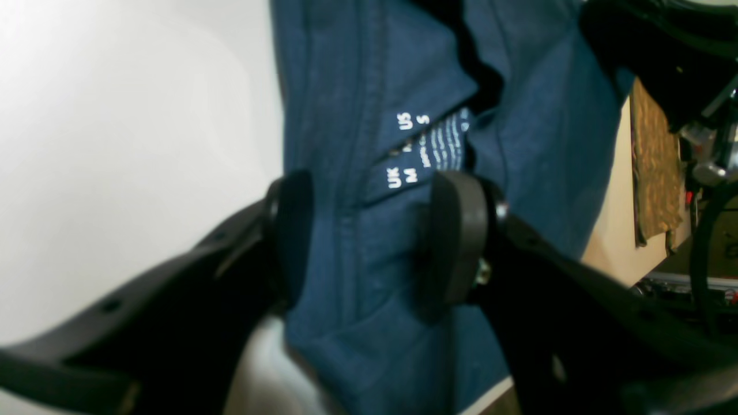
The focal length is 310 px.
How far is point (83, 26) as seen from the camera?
76mm

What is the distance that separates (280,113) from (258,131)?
0.035 ft

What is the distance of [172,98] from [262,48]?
0.109ft

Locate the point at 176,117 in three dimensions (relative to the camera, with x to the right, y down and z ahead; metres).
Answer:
(-0.056, -0.026, 0.088)

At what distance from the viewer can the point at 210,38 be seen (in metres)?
0.094

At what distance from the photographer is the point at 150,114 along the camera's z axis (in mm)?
84

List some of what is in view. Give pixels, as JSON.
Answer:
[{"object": "brownish cloth", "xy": [654, 173]}, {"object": "white printed size label", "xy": [412, 149]}]

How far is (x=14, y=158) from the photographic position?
0.225 feet

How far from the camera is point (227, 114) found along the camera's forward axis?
0.097 m

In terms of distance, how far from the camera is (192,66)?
0.297 ft

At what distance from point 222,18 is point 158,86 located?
3.0 cm

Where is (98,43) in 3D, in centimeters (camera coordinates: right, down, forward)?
(-7.0, -4.2, 7.8)

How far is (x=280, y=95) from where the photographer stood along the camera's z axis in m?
0.097

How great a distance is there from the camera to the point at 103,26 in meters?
0.078
